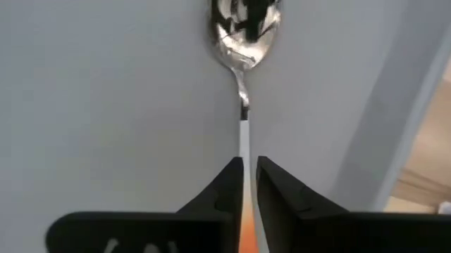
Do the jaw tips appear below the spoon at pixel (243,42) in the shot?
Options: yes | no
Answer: yes
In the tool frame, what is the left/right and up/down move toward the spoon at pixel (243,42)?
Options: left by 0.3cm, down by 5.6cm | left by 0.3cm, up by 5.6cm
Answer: left by 0.3cm, up by 5.6cm
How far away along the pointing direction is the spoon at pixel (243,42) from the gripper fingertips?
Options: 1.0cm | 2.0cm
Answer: 2.0cm
